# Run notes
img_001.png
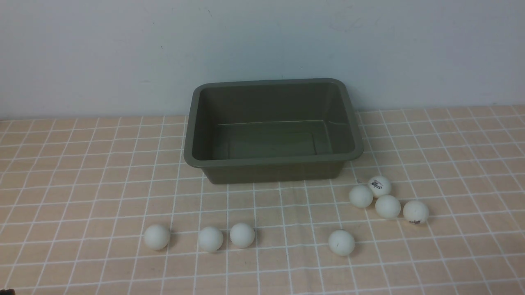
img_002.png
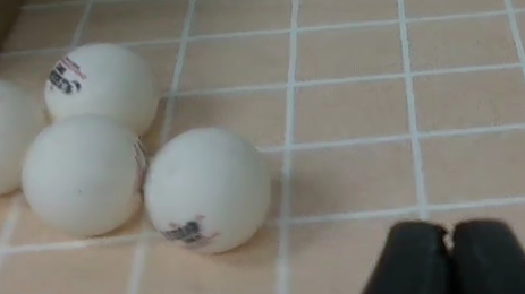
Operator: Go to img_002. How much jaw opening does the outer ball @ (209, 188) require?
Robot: around 41 millimeters
